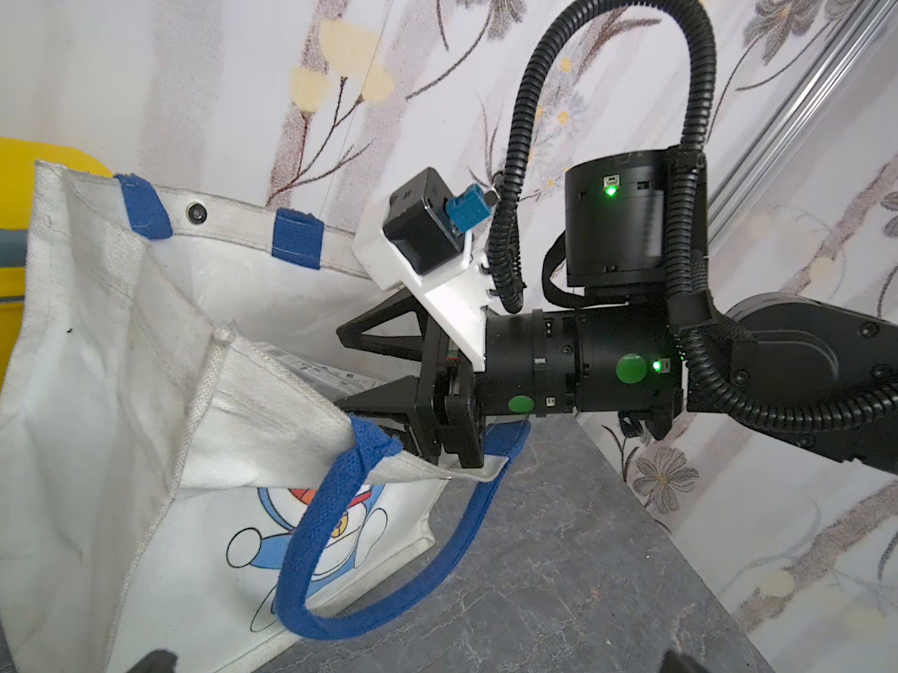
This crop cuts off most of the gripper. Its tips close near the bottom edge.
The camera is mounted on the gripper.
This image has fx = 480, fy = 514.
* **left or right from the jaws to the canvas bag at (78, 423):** left
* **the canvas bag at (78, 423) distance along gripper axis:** 0.140 m
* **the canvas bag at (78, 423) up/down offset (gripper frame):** down 0.026 m
